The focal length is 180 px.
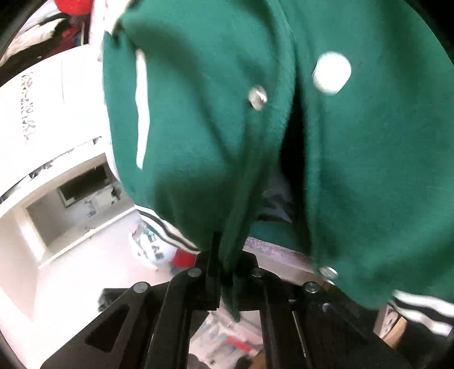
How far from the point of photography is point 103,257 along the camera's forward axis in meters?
1.434

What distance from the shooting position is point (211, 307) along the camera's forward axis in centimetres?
7.2
